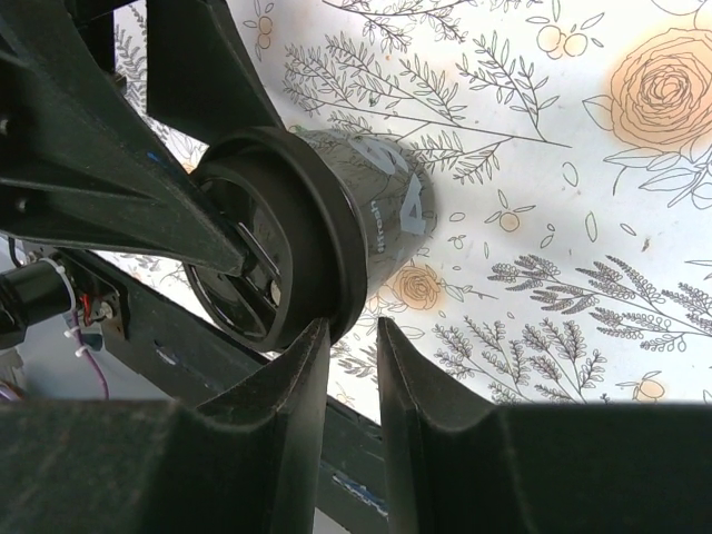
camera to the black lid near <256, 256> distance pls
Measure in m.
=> 0.153
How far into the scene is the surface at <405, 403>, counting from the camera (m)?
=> 0.078
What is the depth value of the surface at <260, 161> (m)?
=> 0.139
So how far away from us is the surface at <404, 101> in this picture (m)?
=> 0.213
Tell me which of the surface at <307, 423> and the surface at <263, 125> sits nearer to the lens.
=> surface at <307, 423>
